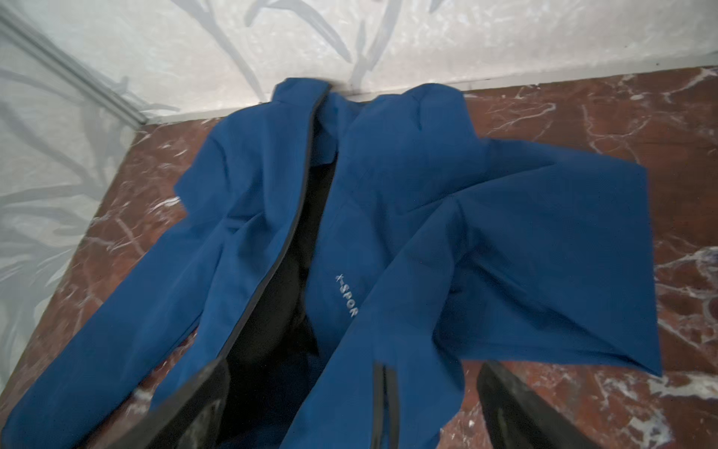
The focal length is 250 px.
(1) how far ahead along the gripper direction is the zipper near x=258, y=293
Solution: Roughly 13.5 cm.
(2) Is the zipper near x=258, y=293 leftwards compared to the claw? (yes/no)
Solution: Yes
